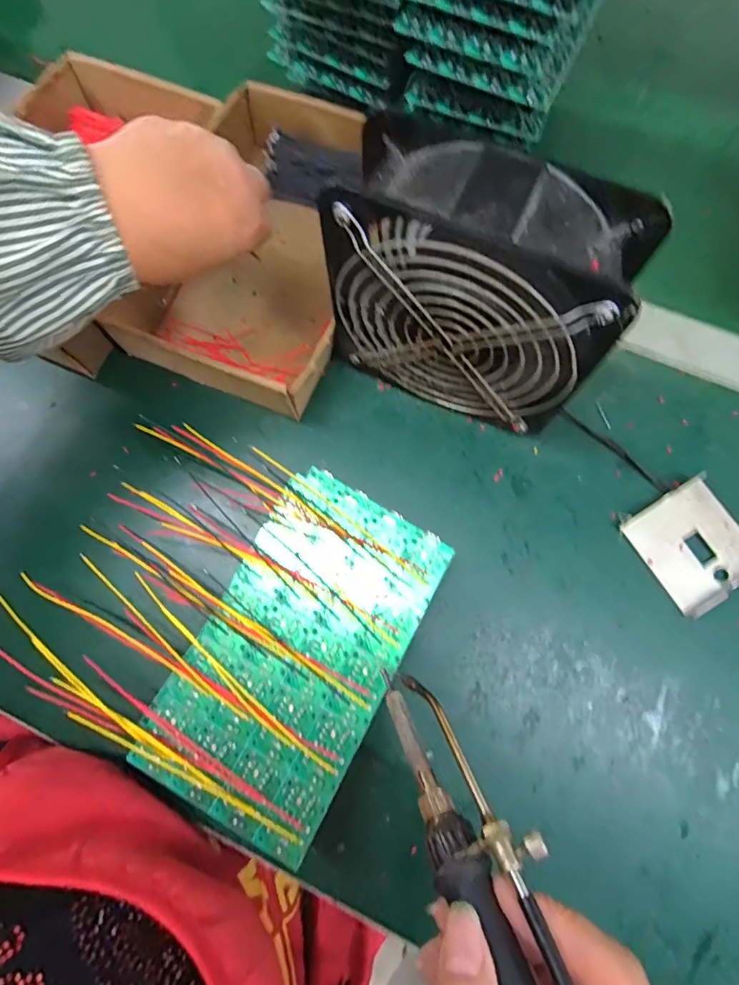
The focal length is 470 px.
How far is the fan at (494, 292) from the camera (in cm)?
27.5
